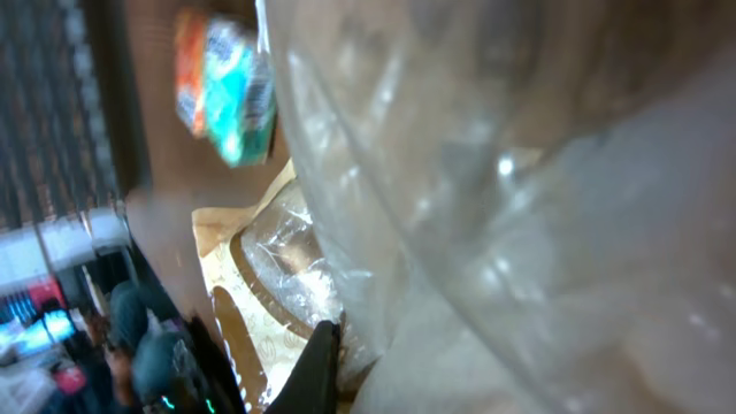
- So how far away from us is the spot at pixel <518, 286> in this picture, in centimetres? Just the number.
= 14.2
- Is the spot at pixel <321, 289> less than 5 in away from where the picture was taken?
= No.
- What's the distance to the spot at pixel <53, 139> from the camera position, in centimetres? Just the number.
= 42.8
